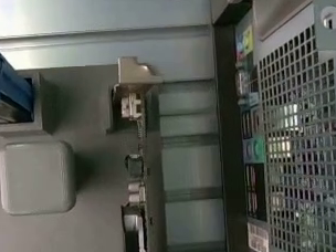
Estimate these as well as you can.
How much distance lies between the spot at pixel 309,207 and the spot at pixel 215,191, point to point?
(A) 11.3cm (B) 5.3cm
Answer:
A
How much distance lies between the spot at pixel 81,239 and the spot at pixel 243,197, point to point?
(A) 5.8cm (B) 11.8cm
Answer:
B
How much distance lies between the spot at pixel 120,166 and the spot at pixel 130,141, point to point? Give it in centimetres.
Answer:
1.8cm
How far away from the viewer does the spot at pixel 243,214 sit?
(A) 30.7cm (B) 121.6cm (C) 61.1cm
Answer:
A
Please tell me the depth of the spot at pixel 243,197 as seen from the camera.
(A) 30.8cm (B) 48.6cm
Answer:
A
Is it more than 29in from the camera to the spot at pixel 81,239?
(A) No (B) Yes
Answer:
A
